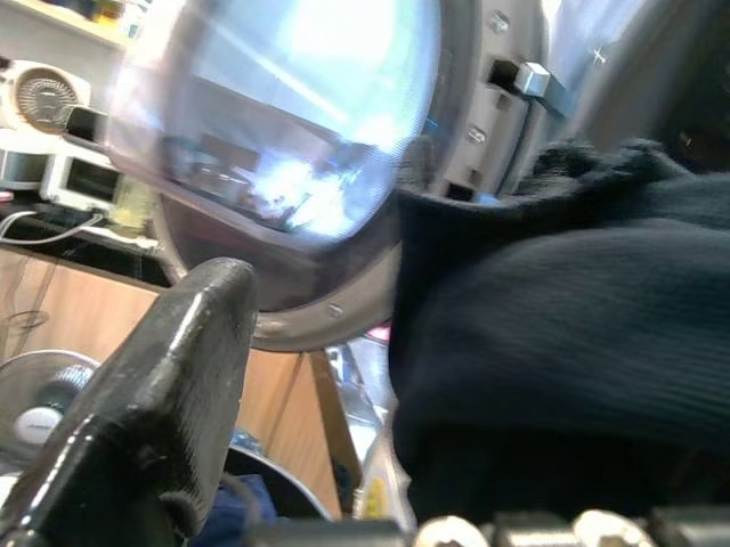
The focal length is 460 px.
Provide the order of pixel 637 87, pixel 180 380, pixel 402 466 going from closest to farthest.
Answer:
pixel 180 380 → pixel 402 466 → pixel 637 87

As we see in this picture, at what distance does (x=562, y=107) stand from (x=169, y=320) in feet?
0.946

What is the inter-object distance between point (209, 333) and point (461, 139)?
10.62 inches

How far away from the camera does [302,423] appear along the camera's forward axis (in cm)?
106.7

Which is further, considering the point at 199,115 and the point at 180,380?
the point at 199,115

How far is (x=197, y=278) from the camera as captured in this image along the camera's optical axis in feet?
0.267

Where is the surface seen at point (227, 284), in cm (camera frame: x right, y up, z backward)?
(-2.5, -0.3, -8.2)

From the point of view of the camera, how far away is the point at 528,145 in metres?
0.296

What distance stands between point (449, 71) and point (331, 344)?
0.222 meters

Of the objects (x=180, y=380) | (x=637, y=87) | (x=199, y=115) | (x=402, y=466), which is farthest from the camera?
(x=199, y=115)

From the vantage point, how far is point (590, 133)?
0.902ft

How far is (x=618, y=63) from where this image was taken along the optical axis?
264 mm

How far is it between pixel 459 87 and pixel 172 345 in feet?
0.967

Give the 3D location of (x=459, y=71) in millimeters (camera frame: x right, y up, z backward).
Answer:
(61, 135, -311)

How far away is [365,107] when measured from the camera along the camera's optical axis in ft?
1.133

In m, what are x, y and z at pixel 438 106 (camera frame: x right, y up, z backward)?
(0.049, 0.113, -0.319)

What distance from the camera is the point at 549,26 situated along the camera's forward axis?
29.2 centimetres

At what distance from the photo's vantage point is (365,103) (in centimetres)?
34.5

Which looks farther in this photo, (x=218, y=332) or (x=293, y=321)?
(x=293, y=321)

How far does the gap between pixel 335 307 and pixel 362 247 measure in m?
0.052

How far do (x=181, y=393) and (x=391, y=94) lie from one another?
1.031ft

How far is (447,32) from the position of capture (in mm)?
315
